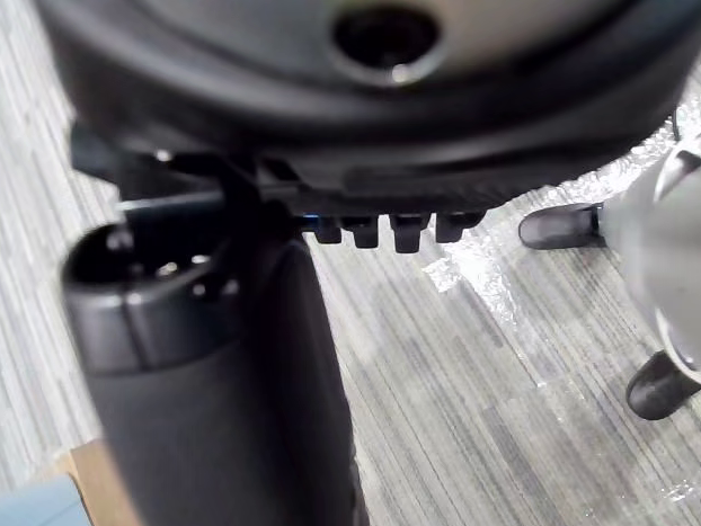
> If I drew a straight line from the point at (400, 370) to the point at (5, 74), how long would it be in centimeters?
148 centimetres.
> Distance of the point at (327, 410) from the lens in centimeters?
7 centimetres.
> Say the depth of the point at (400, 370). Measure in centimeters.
61 centimetres.
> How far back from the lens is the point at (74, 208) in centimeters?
90 centimetres.
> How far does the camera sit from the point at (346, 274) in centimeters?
65 centimetres.
